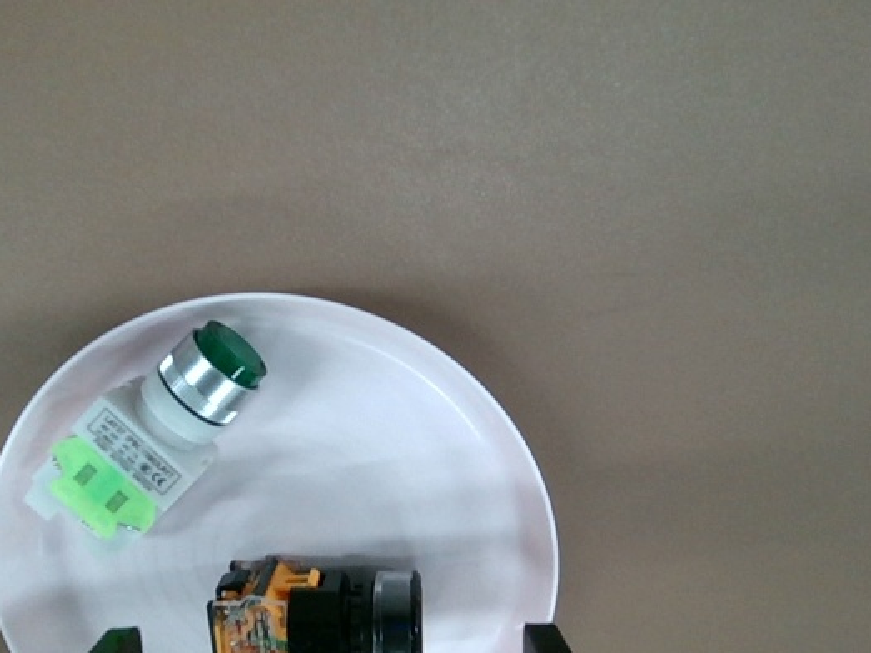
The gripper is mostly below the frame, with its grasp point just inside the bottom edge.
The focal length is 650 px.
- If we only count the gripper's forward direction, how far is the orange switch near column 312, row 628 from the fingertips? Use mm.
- about 32 mm
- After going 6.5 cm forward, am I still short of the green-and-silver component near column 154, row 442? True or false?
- false
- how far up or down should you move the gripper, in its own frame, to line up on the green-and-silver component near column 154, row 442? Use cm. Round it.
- up 5 cm
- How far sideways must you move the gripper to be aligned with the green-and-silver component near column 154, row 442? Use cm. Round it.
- left 5 cm
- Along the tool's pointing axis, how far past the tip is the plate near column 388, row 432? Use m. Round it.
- about 0.05 m
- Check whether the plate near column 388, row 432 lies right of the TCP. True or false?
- true
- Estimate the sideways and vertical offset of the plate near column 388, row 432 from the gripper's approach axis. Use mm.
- right 16 mm, up 44 mm
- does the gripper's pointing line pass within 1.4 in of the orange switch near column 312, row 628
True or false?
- true
